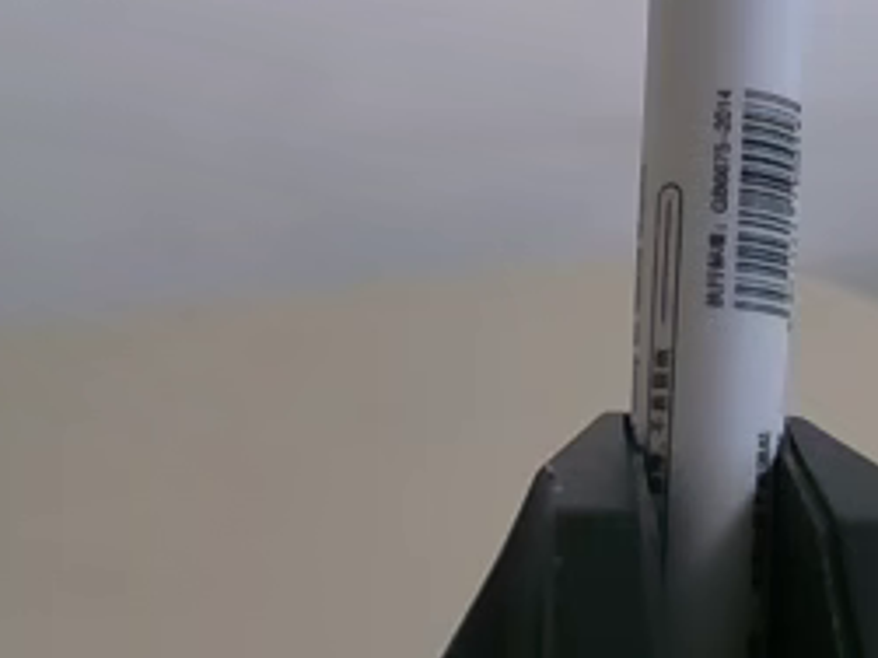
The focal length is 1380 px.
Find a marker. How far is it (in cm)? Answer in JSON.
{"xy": [729, 12], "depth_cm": 11.7}
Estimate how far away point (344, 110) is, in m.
0.949
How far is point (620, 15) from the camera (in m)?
1.057
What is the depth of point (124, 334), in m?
0.789
